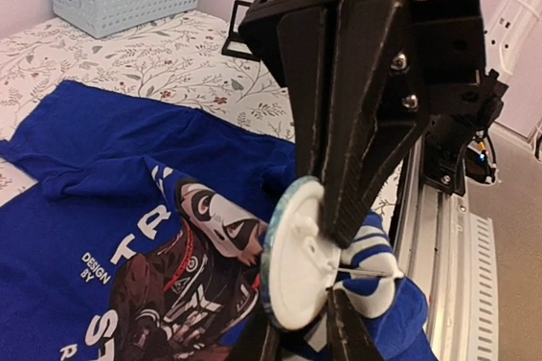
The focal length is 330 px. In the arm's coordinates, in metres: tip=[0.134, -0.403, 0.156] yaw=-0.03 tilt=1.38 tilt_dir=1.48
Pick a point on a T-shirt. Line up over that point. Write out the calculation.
T-shirt: pixel (130, 250)
Spot straight below the gripper: (304, 301)
Offset right in the picture ≈ -0.104 m
Offset up in the picture ≈ 0.084 m
Picture right, in the arm's axes = (cos(yaw), sin(yaw)) = (cos(-0.03), sin(-0.03)) = (1.000, -0.030)
Picture up, in the arm's axes = (-sin(yaw), cos(yaw)) = (0.030, 1.000)
Move = offset right * picture right + offset up * picture up = -0.104 * (1.000, -0.030) + 0.084 * (0.030, 1.000) = (-0.101, 0.087) m
Target = tip + move = (0.134, -0.403) + (-0.101, 0.087) = (0.033, -0.316) m
Length of the move = sqrt((-0.101)^2 + 0.087^2) = 0.133 m
Lined up before moving (within 0.02 m)? 0.133 >= 0.02, so no
